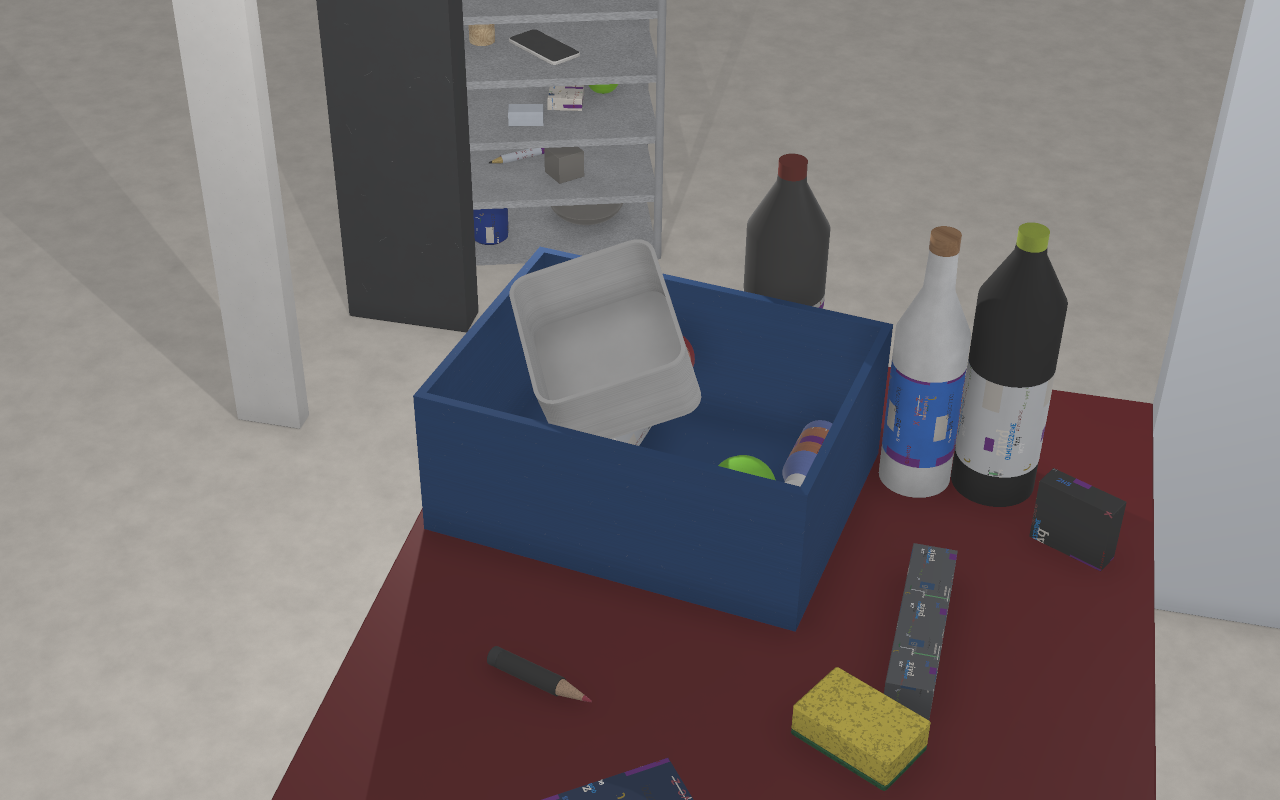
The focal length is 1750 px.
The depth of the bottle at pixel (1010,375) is 1.74 metres.
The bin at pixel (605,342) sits 1.81 metres from the camera.
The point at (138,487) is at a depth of 3.06 metres.
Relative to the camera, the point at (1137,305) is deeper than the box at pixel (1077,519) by 1.82 metres.
